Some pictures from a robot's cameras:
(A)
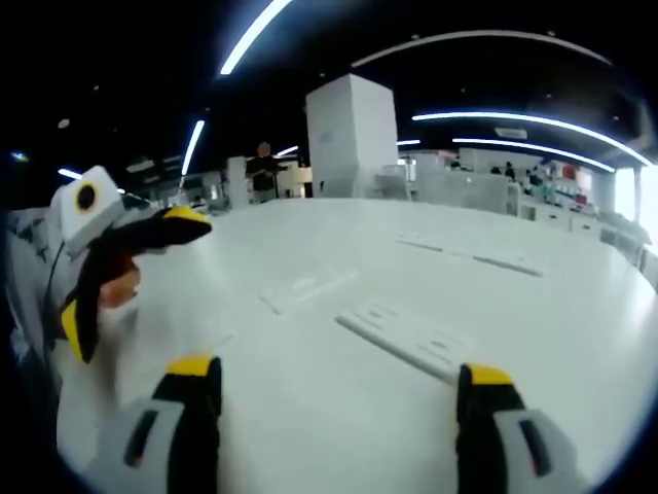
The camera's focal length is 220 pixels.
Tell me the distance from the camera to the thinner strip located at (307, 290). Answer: The thinner strip located at (307, 290) lies at roughly 0.247m from the camera.
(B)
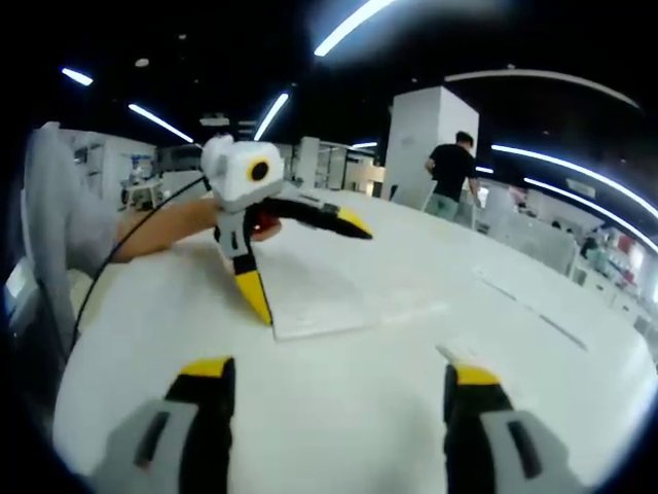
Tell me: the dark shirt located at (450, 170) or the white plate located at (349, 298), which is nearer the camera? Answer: Comparing the dark shirt located at (450, 170) with the white plate located at (349, 298), the nearer to the camera is the white plate.
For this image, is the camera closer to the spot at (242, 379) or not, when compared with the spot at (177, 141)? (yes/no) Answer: yes
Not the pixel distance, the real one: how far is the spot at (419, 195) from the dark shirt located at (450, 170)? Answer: Going straight from the spot at (419, 195) to the dark shirt located at (450, 170) covers 0.531m.
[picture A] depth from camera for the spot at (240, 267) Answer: The depth of the spot at (240, 267) is 0.337m.
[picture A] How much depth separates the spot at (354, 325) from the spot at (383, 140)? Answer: From the camera, the spot at (383, 140) is more distant than the spot at (354, 325) by 1.928m.
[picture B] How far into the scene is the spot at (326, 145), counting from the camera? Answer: The spot at (326, 145) lies at roughly 3.826m from the camera.
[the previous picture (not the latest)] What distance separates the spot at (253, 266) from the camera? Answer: The range from the camera to the spot at (253, 266) is 0.339m.
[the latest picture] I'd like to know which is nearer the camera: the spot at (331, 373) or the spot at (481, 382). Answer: Looking at the spot at (331, 373) and the spot at (481, 382), what sits nearer the lens is the spot at (481, 382).
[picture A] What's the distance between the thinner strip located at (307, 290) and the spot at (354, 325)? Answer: Taking depth into account, the thinner strip located at (307, 290) and the spot at (354, 325) are 0.087m apart.
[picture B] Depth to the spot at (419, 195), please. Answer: The camera is separated from the spot at (419, 195) by 1.316m.
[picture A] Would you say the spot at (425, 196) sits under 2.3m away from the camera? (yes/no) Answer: yes
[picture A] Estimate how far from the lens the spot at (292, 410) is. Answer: From where the picture was taken, the spot at (292, 410) is about 0.105m away.
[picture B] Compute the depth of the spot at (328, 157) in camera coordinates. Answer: The spot at (328, 157) lies at roughly 3.885m from the camera.
